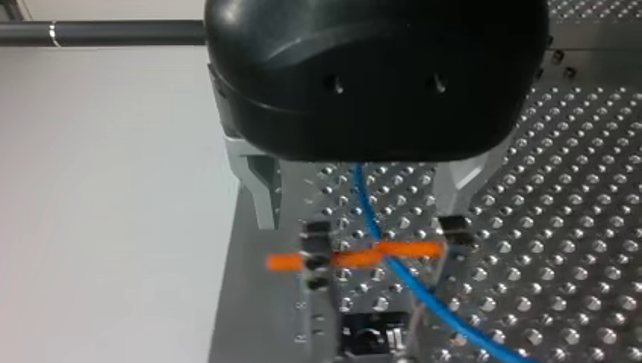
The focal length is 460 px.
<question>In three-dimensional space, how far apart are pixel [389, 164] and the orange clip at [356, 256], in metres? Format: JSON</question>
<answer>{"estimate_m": 0.257}</answer>
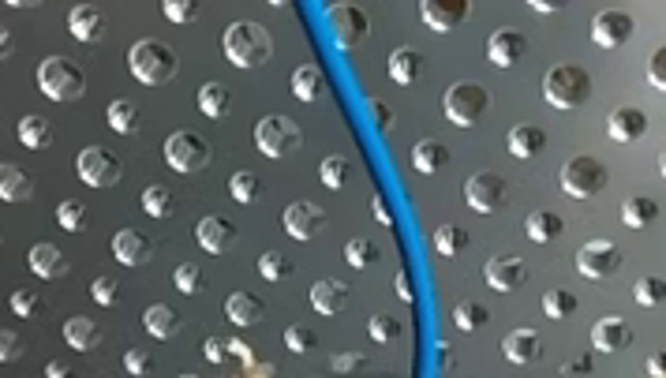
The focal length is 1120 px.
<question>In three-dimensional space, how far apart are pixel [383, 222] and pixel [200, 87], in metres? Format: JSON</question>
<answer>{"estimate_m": 0.047}</answer>
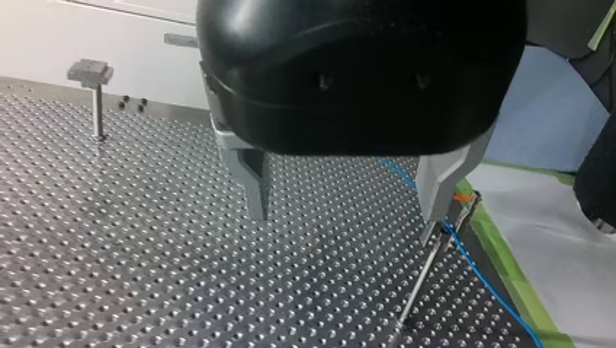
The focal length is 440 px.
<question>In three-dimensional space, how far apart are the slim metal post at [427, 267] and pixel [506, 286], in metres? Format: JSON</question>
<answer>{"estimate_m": 0.197}</answer>
